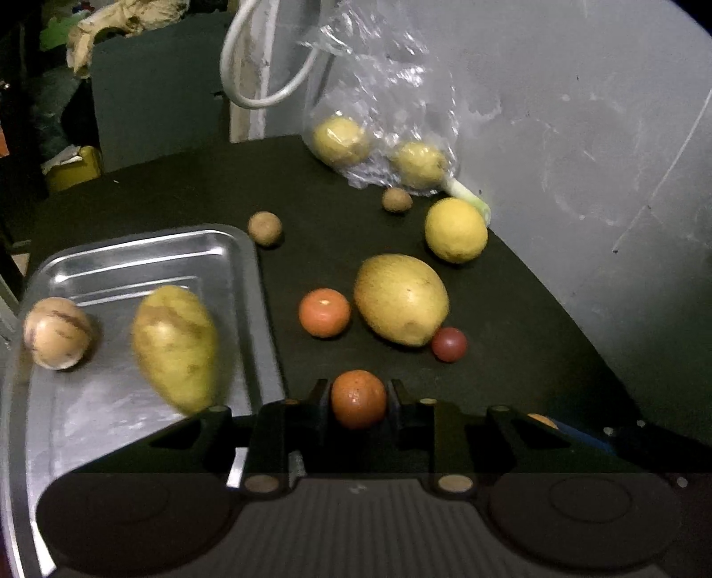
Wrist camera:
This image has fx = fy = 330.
Given 9.5 cm, is pixel 567,91 nearer the camera than that? Answer: no
What's the camera's distance to pixel 233,295? (in cm) Answer: 22.5 cm
Using depth, how far is pixel 233,295 from pixel 333,332? (in cm) Answer: 7.9 cm
Please report the distance between the lens and pixel 556,357. (in cm) Answer: 25.9 cm
Can you tell if pixel 333,332 is more than 10 cm away from the camera? Answer: yes
Let me know the depth of pixel 515,138. (in cm) Answer: 28.6 cm
farther from camera: pixel 616,140 than pixel 590,175? Answer: no
Length of the straight line joining pixel 515,138 and pixel 556,357? (in cm) Answer: 22.7 cm
